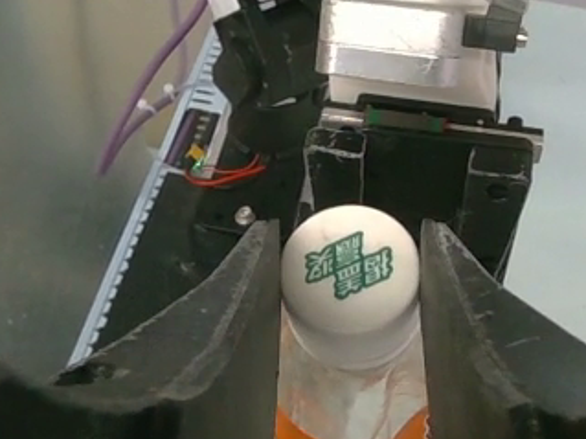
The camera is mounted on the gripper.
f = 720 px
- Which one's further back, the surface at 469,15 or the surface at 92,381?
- The surface at 469,15.
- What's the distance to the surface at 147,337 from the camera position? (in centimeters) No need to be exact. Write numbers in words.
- Nine centimetres.
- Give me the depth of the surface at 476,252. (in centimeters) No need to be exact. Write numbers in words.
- Twenty-six centimetres.
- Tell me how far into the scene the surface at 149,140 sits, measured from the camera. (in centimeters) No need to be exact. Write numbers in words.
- Fifty-nine centimetres.
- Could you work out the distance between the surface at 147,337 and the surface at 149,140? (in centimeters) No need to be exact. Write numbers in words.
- Fifty-two centimetres.
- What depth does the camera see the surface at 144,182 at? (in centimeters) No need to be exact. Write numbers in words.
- Fifty-six centimetres.
